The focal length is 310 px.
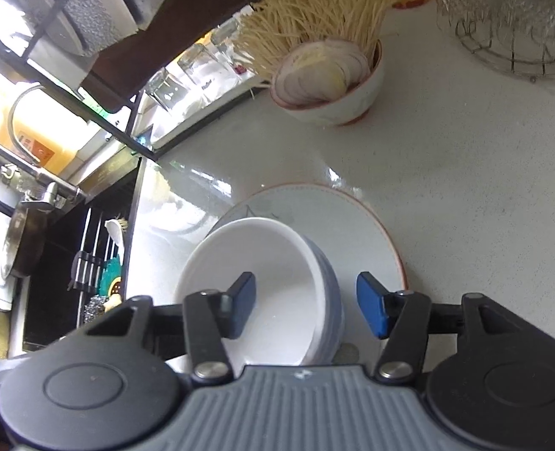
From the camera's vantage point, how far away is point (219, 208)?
0.362 meters

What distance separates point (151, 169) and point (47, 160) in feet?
1.471

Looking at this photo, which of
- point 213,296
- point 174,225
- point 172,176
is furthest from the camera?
point 172,176

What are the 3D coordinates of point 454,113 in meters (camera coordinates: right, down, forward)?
(0.162, -0.102, 0.242)

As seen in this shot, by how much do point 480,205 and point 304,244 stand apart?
0.489ft

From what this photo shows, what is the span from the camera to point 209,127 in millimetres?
441

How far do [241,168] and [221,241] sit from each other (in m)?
0.172

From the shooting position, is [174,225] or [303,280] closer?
[303,280]

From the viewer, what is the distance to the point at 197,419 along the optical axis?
0.045 m

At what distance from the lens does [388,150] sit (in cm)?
26.9

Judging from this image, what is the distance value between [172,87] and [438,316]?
503 millimetres

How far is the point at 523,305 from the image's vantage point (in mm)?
165

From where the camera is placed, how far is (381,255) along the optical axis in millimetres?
193

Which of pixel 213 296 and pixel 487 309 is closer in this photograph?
pixel 487 309

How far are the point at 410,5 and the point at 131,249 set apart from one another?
536mm

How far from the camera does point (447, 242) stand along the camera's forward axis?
0.701 ft

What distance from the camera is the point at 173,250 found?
384 millimetres

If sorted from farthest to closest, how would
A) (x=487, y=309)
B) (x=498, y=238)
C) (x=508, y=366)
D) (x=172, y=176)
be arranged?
(x=172, y=176) > (x=498, y=238) > (x=487, y=309) > (x=508, y=366)

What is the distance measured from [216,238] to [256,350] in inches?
3.22

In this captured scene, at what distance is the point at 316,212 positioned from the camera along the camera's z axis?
9.22 inches

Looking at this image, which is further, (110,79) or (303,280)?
(110,79)

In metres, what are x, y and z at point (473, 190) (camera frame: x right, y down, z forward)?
(0.155, -0.026, 0.213)

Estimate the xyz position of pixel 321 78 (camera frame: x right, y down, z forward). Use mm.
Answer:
(34, -117, 230)
